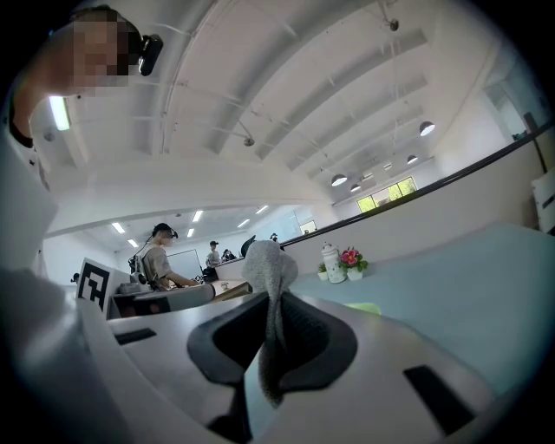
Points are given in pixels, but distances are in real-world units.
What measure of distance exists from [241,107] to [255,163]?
1.824 meters

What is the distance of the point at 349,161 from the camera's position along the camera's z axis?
16.115 feet

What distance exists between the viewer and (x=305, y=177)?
5.293m

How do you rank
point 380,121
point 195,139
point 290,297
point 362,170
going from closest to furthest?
point 290,297 → point 195,139 → point 380,121 → point 362,170

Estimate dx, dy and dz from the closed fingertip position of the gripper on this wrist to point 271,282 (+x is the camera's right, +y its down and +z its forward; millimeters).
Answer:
(2, -8, -8)

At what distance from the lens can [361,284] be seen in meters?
0.443

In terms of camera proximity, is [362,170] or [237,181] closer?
[237,181]

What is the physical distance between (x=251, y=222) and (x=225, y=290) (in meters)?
4.455

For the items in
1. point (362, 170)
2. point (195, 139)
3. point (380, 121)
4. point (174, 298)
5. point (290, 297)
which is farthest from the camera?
point (362, 170)

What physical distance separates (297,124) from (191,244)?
5.453 m

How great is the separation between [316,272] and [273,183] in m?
3.435

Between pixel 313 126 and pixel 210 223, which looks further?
pixel 210 223

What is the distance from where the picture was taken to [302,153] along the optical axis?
4175 millimetres

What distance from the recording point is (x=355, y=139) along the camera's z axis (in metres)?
3.650

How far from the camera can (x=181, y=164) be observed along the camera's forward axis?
6.904 feet

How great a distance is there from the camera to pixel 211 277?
2127 millimetres

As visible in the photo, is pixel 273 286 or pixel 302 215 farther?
pixel 302 215

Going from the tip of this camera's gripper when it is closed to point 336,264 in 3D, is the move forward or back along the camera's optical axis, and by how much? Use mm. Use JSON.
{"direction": "forward", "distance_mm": 432}

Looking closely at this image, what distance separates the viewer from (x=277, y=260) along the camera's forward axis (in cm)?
11.0

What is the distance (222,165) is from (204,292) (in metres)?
3.273

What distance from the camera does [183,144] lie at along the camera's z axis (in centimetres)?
209.9

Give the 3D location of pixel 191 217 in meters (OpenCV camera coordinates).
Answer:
(-3.007, -0.316, 4.059)

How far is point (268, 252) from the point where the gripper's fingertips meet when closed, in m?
0.030

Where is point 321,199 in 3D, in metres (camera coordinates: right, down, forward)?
(1.963, -1.223, 5.616)

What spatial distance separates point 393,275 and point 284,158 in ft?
14.933

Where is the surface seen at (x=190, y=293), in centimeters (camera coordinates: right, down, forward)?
(-10.9, 8.4, 13.5)

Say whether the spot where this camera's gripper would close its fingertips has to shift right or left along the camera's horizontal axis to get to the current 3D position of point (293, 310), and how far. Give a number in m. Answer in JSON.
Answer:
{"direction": "right", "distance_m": 0.018}
